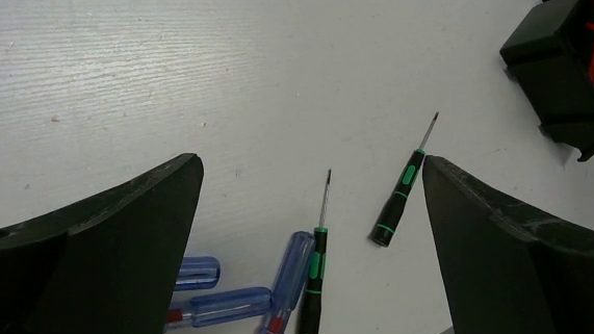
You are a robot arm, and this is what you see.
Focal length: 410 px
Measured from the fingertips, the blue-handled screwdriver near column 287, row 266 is 20 centimeters away.
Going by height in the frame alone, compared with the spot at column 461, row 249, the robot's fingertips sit higher.
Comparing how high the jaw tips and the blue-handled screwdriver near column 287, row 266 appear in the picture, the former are higher.
